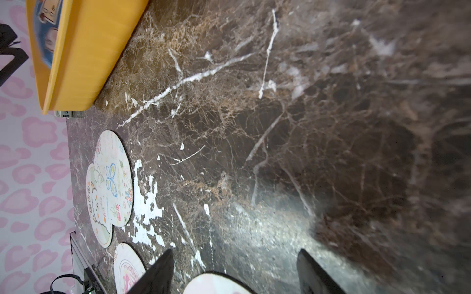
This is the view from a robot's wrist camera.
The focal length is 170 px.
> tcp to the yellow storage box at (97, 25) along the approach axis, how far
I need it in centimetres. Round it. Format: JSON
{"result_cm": 16}
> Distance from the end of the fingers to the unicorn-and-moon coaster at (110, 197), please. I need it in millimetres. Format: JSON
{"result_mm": 331}
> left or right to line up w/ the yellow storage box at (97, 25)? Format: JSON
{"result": "left"}
